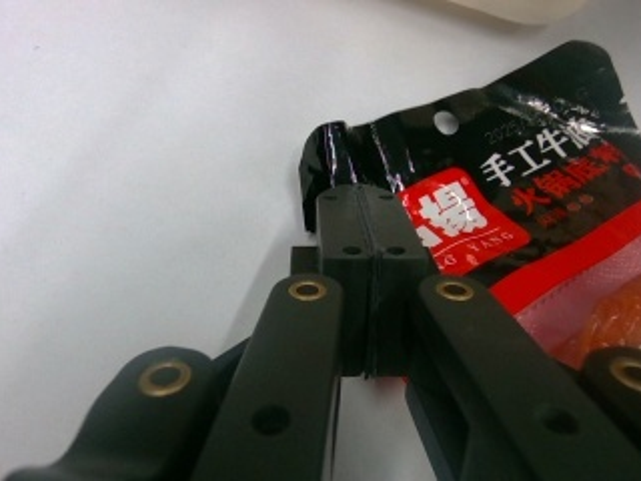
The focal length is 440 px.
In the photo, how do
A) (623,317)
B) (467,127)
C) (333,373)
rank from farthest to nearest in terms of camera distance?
(467,127) → (623,317) → (333,373)

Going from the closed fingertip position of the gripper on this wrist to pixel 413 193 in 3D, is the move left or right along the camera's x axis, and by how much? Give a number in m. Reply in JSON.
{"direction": "right", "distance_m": 0.019}

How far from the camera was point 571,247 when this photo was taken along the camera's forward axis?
4.42 inches

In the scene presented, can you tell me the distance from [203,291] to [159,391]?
0.192 ft

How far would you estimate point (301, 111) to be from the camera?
137 mm

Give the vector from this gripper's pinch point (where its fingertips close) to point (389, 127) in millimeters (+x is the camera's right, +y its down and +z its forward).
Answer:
(14, -29, 21)

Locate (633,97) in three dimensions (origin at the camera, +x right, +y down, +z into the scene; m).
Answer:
(0.119, -0.054, 0.162)

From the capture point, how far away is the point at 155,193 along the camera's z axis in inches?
4.61

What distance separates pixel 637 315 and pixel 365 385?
0.200ft

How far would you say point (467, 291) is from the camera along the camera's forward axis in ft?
0.21

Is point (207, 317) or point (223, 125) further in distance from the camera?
point (223, 125)

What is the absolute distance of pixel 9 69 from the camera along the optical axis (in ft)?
0.43

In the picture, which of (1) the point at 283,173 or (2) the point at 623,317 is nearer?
(2) the point at 623,317

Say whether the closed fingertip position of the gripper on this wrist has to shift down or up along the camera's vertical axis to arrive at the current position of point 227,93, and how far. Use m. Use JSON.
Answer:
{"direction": "up", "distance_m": 0.042}

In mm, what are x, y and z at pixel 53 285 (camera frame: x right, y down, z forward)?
(-63, 11, 102)

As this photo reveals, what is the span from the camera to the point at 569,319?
0.10 m

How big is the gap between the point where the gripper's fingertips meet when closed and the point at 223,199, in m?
0.04

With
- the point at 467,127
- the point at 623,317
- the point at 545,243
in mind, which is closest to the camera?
the point at 623,317

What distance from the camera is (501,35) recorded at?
167 mm

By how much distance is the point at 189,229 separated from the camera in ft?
0.37

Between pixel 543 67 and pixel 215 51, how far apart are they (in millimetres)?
113

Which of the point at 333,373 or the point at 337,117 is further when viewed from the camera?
the point at 337,117

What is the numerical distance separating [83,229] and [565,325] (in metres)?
0.12

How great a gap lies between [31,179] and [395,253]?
100 millimetres

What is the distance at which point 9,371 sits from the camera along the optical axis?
93 mm

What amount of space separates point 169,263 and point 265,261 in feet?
0.08

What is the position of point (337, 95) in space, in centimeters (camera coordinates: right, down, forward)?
(0.6, -4.8, 14.2)
